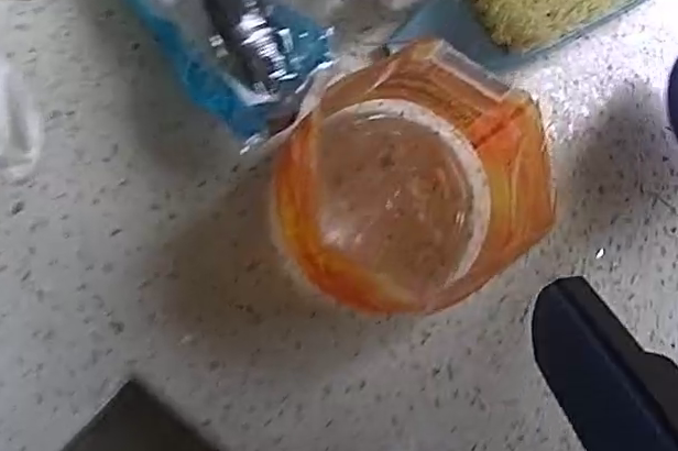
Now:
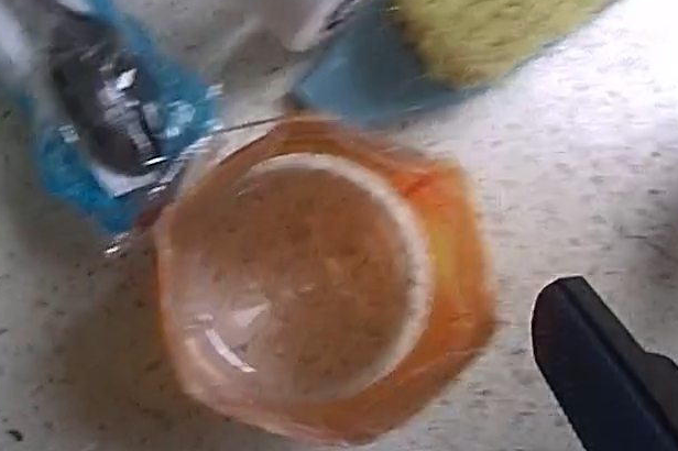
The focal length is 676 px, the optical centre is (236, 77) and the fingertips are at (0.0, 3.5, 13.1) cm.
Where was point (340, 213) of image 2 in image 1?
[418, 148]
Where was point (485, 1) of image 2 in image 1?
out of view
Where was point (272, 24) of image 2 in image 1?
out of view
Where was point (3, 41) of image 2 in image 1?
out of view
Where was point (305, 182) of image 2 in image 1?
[394, 116]
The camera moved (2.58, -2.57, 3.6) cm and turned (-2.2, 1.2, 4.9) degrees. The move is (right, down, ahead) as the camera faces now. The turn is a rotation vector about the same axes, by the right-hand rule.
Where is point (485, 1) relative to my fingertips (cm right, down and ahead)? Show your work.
In image 1: out of view, so can't triangulate
Depth ≈ 15.7 cm
Right of the camera ≈ 6.1 cm
Down from the camera ≈ -1.9 cm
Offset = (right, down, depth) - fingertips = (6.1, -1.9, 15.7) - (0.0, 3.5, 13.1) = (6.1, -5.4, 2.6) cm
Is that point where the fingertips would close? no
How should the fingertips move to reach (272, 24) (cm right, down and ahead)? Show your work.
In image 1: out of view, so can't triangulate
Depth ≈ 15.6 cm
Right of the camera = (x - centre x) × depth / focal length = (272 - 236) × 15.6 / 676 = 0.8 cm
Down from the camera = (y - centre y) × depth / focal length = (24 - 77) × 15.6 / 676 = -1.2 cm
Offset = (right, down, depth) - fingertips = (0.8, -1.2, 15.6) - (0.0, 3.5, 13.1) = (0.8, -4.7, 2.5) cm
Is that point where the fingertips would close? no
